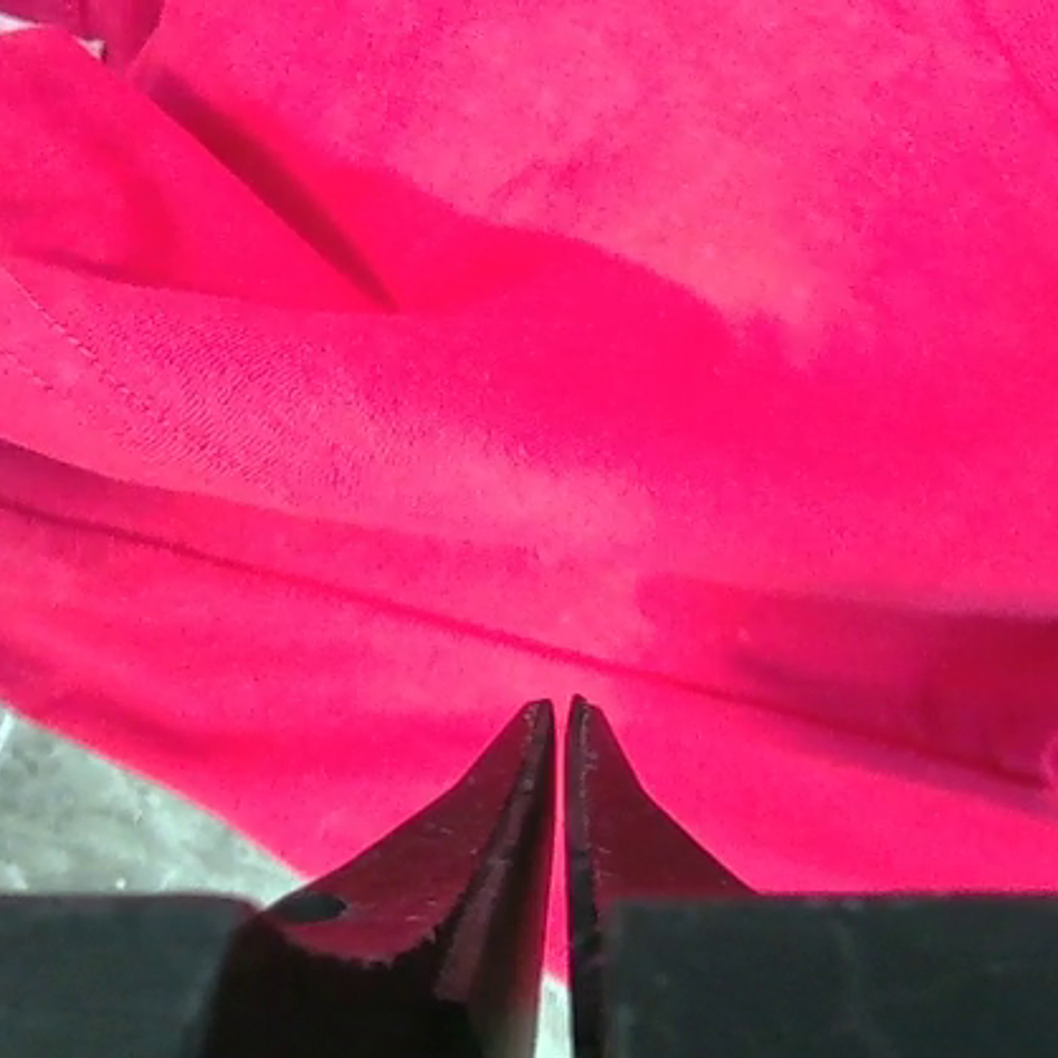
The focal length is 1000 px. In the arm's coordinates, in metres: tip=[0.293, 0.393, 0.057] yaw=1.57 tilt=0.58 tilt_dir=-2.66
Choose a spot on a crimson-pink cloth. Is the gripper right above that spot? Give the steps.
Crimson-pink cloth: pixel (859, 391)
Where the gripper would land: (627, 631)
Offset right in the image ≈ 0.038 m
Offset up in the image ≈ 0.048 m
Image right, in the arm's axes = (cos(yaw), sin(yaw)) = (cos(1.57), sin(1.57)) = (0.001, 1.000)
Image up, in the arm's axes = (-sin(yaw), cos(yaw)) = (-1.000, 0.001)
Move = offset right * image right + offset up * image up = 0.038 * (0.001, 1.000) + 0.048 * (-1.000, 0.001) = (-0.048, 0.038) m
New position = tip + move = (0.293, 0.393) + (-0.048, 0.038) = (0.245, 0.431) m
Distance to move = sqrt((-0.048)^2 + 0.038^2) = 0.061 m
Lined up (within 0.02 m)? 0.061 >= 0.02, so no
